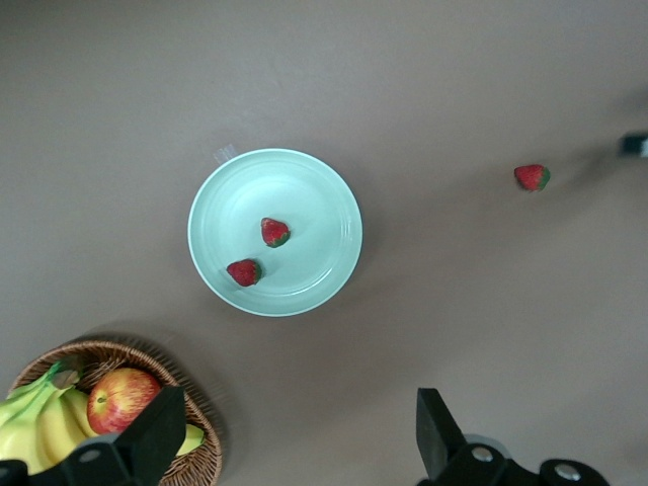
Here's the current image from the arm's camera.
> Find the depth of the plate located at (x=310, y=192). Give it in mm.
~460 millimetres
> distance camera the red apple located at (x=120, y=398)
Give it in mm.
~434 millimetres
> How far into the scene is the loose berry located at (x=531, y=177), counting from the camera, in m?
~0.470 metres
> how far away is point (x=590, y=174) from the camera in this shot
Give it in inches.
~19.6 inches
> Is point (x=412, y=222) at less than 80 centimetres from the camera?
yep
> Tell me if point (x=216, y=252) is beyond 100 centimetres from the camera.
nope
